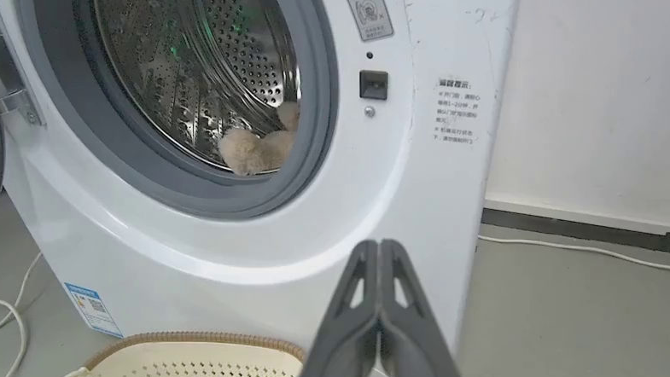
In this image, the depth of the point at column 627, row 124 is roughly 30.1 inches.
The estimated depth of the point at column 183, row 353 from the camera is 22.1 inches.
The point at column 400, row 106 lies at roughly 14.3 inches from the camera.
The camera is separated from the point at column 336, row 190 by 16.8 inches.
